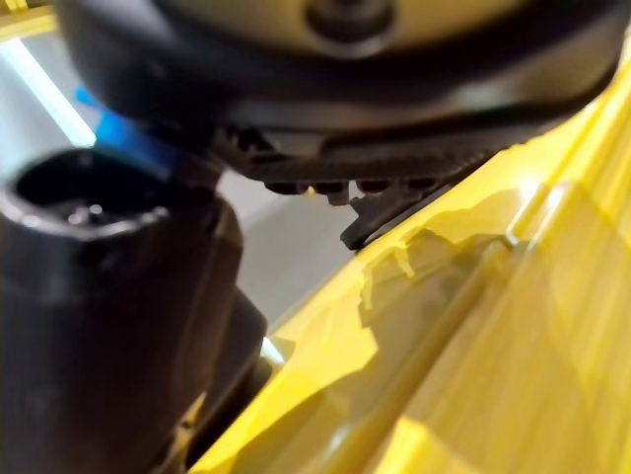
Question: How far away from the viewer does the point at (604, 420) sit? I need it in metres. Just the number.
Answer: 0.062

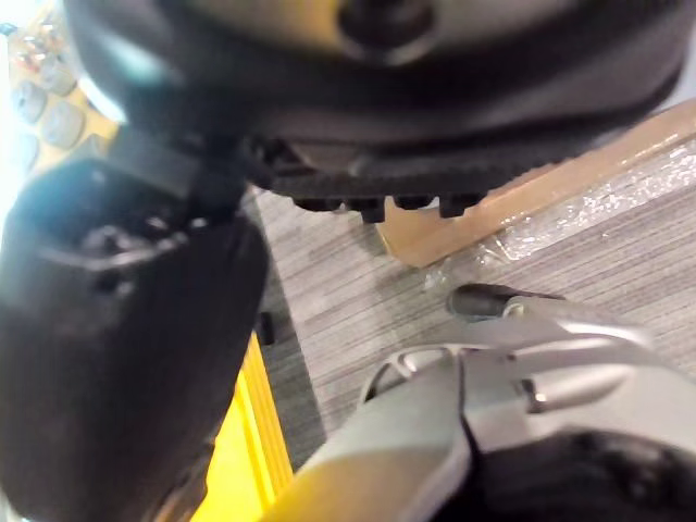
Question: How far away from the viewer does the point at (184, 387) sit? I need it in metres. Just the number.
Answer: 0.047

